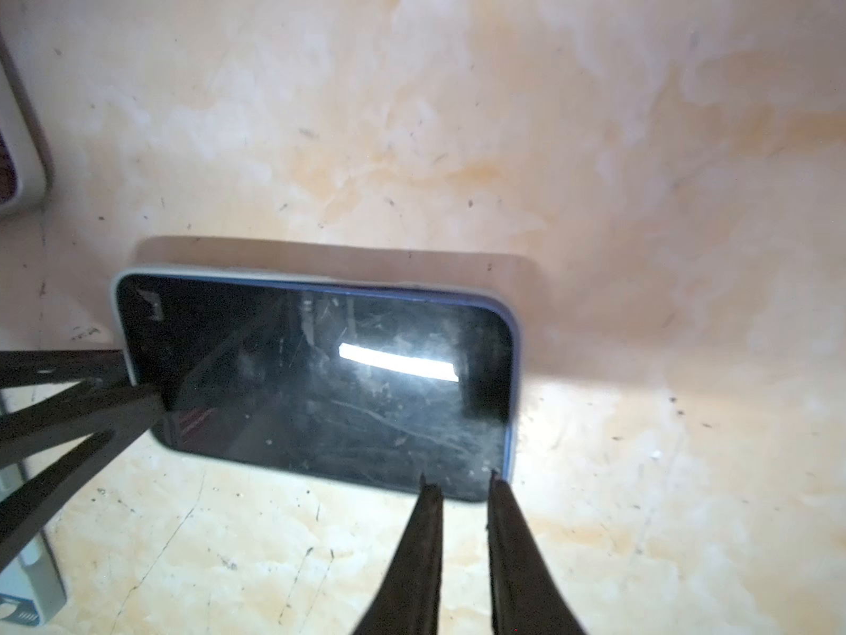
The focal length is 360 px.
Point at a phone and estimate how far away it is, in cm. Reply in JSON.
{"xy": [350, 382], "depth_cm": 12.5}
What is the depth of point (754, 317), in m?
0.112
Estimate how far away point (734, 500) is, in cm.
12.8
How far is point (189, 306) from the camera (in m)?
0.126
